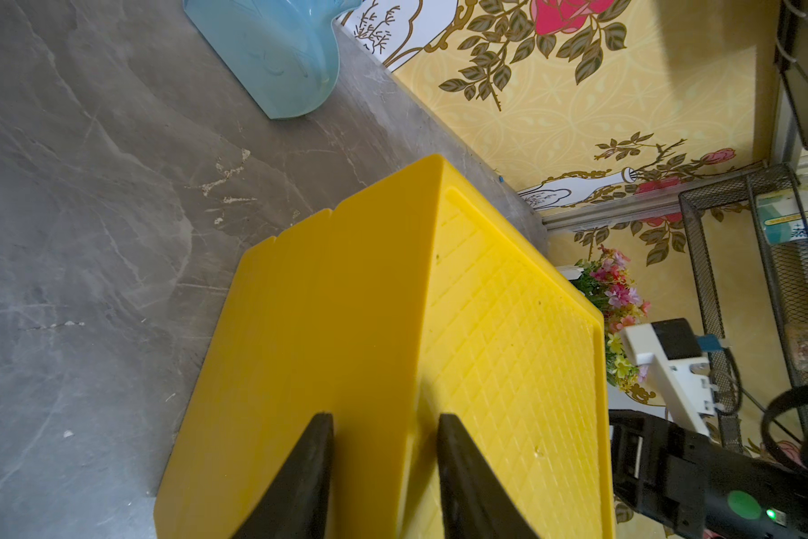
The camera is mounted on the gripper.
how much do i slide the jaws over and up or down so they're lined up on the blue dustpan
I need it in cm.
10.9 to the left / 13.8 up
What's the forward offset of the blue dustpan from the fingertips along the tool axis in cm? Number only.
31.2
